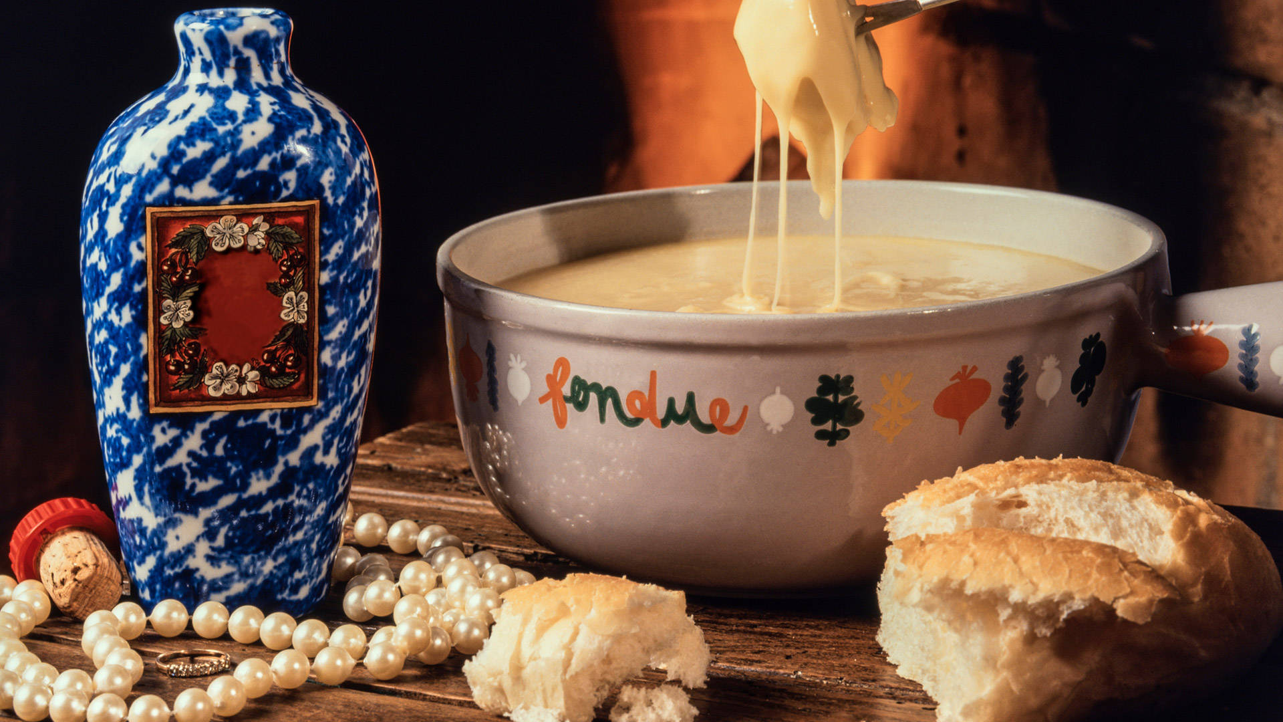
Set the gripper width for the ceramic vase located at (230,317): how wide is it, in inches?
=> Just about 3.1 inches.
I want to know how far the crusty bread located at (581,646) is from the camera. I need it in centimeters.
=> I'd estimate 49.1 centimeters.
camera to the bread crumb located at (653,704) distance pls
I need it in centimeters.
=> About 49.9 centimeters from the camera.
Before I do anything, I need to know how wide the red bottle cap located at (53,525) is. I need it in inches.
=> My estimate is 1.2 inches.
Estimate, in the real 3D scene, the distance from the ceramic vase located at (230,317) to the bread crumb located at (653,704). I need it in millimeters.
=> Around 155 millimeters.
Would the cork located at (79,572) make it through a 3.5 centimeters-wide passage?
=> Yep.
